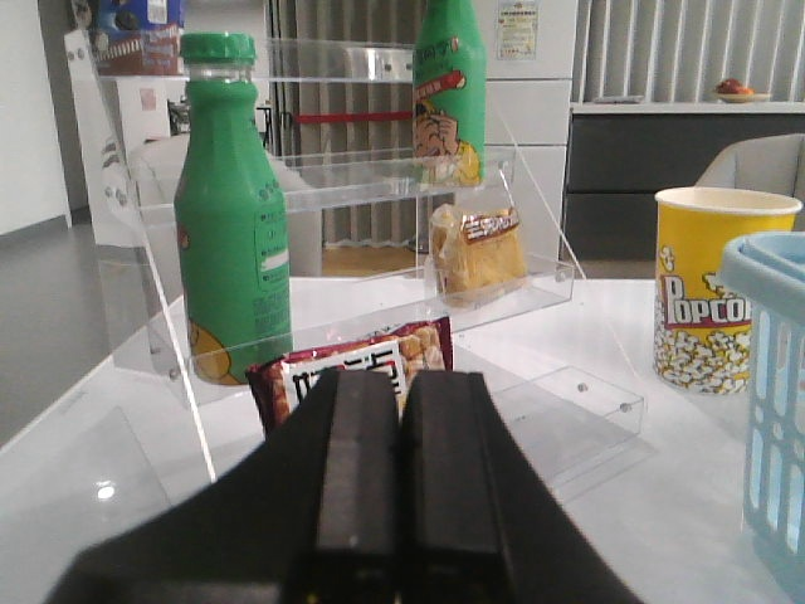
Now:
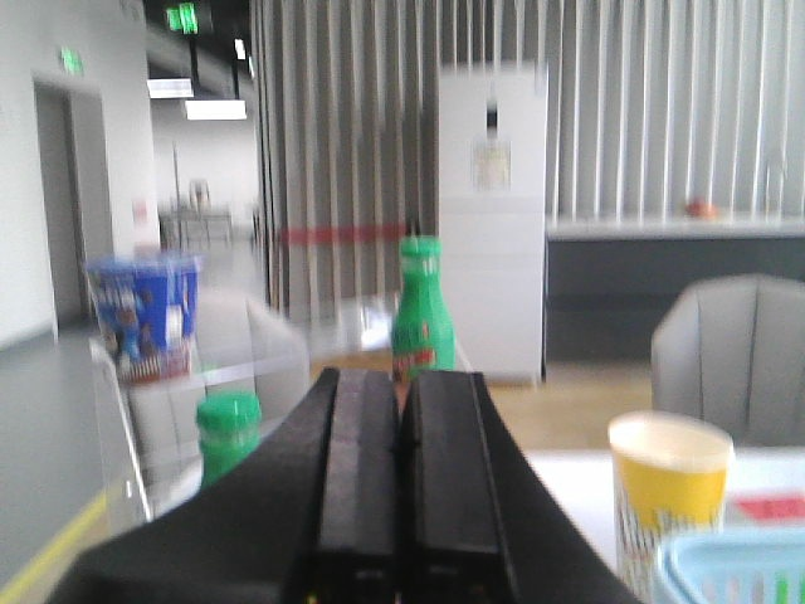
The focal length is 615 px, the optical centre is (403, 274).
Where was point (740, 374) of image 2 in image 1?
hidden
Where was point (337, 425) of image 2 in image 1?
on the gripper
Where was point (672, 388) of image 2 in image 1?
hidden
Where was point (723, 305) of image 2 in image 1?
[764, 160]
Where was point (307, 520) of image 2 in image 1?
on the gripper
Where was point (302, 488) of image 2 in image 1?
on the gripper
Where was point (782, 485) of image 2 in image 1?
out of view
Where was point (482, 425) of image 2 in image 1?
on the gripper
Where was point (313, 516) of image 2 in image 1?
on the gripper
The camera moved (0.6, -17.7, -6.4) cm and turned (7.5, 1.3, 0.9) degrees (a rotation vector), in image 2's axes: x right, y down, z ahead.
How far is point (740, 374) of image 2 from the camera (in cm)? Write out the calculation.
Same point in image 1: hidden, so can't triangulate
Estimated depth ≈ 171.1 cm
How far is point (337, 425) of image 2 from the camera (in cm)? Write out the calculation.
Same point in image 1: it moves with the camera, so can't triangulate
Estimated depth ≈ 9.3 cm
